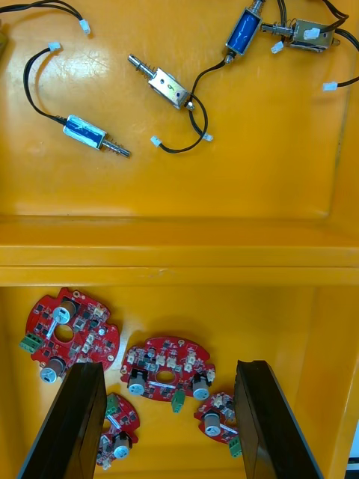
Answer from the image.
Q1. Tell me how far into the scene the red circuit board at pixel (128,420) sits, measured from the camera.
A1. 31.4 cm

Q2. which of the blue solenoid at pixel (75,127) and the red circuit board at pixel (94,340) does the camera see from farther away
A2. the red circuit board

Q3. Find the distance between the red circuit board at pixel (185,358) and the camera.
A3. 28.5 cm

